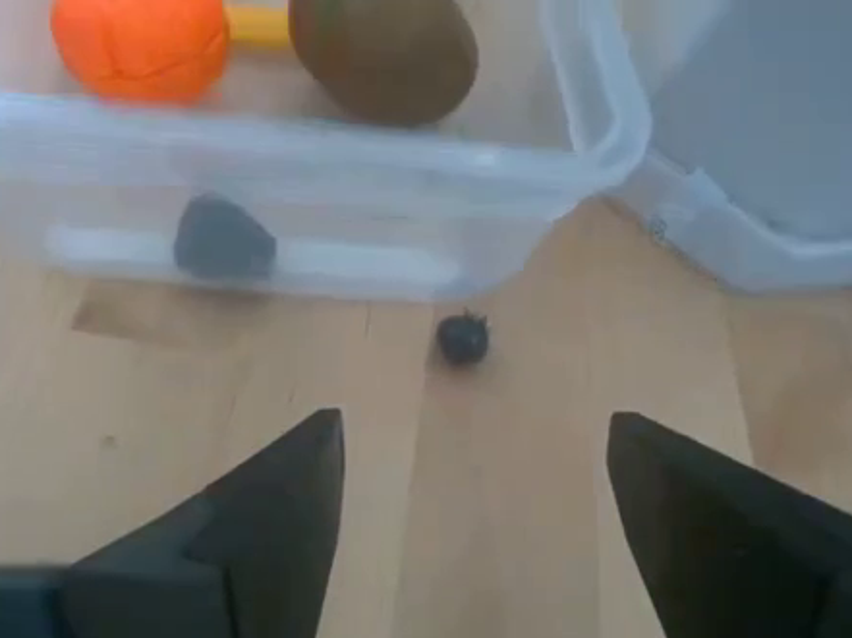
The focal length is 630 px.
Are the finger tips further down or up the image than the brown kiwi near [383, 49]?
down
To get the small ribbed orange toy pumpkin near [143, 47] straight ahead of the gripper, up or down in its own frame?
up
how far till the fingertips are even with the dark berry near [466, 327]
roughly 7.0 centimeters
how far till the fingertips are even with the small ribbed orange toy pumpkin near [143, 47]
roughly 9.9 centimeters
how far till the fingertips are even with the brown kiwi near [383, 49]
roughly 11.0 centimeters
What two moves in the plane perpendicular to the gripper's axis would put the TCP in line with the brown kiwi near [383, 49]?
left 1.8 centimeters and up 7.4 centimeters
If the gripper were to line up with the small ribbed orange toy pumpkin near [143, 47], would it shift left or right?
left
